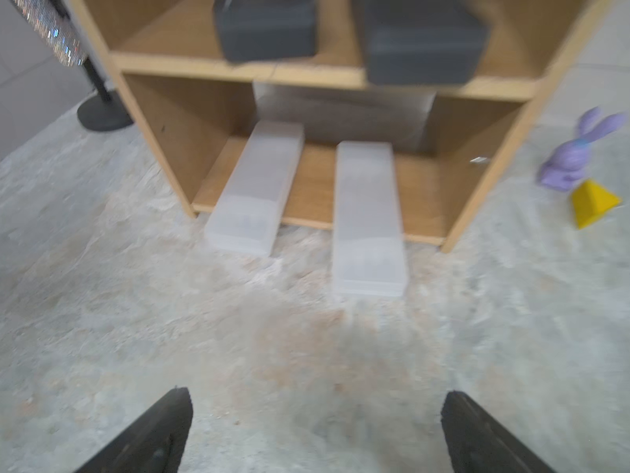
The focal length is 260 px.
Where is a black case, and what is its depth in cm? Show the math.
Location: (265, 30)
Edge pixels: (216, 31), (316, 31)
Size in pixels = 316 - 216 = 100 px
True size: about 6.2 cm
Distance from the camera = focal length * true size / size in pixels = 260 * 6.2 / 100 = 16.1 cm
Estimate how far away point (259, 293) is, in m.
0.286
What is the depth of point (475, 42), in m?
0.135
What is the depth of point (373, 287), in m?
0.244
